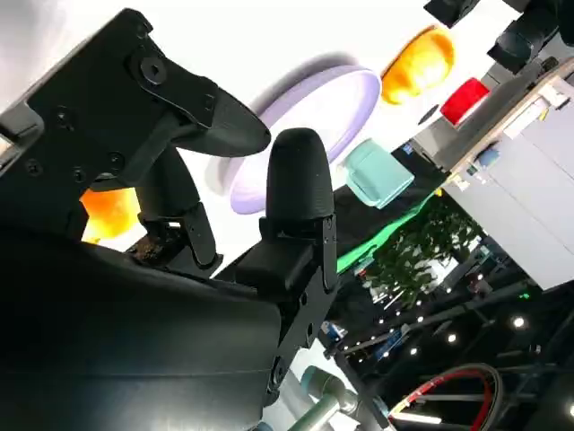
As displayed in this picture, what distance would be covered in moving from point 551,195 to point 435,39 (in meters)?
2.424

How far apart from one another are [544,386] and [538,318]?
3.695 ft

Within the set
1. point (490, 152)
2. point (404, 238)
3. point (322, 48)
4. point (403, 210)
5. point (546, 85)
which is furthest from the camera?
point (404, 238)

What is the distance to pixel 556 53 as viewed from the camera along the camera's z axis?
1679 mm

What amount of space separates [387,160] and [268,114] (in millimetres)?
343

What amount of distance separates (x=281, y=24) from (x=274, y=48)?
0.057ft

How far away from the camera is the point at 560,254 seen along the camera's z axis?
239.7cm

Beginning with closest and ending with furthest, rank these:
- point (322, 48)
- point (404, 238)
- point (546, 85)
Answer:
1. point (322, 48)
2. point (546, 85)
3. point (404, 238)

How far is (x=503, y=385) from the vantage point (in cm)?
378.4

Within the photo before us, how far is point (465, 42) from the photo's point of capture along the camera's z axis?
1.703 ft

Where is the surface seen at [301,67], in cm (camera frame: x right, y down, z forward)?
(1.1, -11.8, 27.3)

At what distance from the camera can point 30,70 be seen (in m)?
0.143

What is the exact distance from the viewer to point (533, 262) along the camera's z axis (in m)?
2.561

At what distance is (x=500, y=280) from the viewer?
14.596ft

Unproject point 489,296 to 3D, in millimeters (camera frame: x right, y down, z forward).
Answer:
(2604, 1007, 4502)

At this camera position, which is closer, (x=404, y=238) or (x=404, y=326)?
(x=404, y=238)

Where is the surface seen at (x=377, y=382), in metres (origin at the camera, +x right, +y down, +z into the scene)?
(1.377, 2.511, 5.370)

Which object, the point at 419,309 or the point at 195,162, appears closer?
the point at 195,162

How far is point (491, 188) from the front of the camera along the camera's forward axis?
2488 mm

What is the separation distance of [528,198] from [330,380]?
1913 millimetres

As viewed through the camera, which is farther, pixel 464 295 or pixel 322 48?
pixel 464 295

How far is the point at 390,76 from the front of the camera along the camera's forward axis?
1.286ft

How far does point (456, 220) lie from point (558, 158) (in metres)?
1.859
